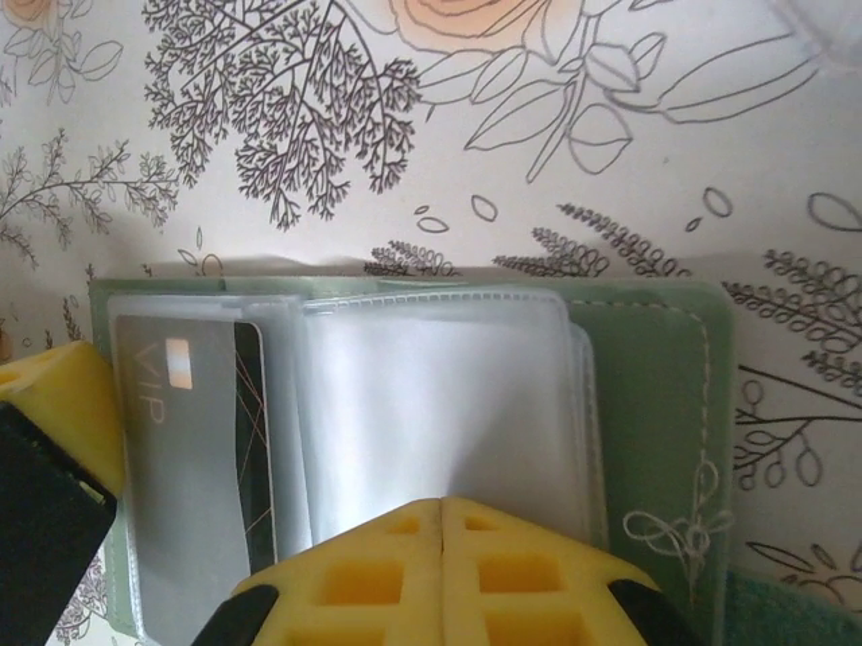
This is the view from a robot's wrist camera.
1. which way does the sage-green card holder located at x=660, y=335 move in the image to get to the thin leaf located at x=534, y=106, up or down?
Up.
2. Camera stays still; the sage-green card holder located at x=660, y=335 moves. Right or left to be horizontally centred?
Left.
